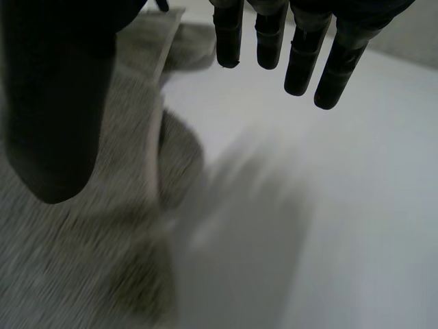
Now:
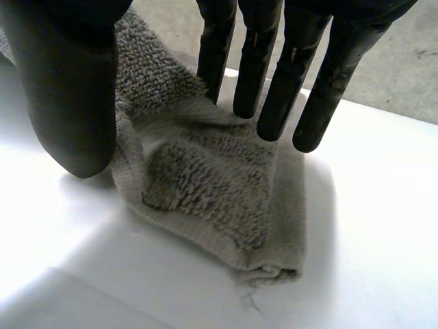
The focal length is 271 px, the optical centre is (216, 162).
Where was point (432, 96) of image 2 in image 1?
out of view
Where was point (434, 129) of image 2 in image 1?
out of view
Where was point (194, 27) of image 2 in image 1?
out of view
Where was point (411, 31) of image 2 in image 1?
out of view
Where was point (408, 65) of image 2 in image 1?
out of view
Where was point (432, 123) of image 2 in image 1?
out of view
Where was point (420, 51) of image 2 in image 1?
out of view
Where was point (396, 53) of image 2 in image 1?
out of view
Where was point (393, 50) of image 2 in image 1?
out of view
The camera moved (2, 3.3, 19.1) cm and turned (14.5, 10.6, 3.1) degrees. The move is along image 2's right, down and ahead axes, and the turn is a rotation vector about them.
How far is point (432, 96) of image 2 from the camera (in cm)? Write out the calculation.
In image 1: out of view, so can't triangulate
Depth ~ 47.7 cm
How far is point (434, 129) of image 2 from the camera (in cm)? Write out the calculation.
In image 1: out of view, so can't triangulate
Depth ~ 46.0 cm
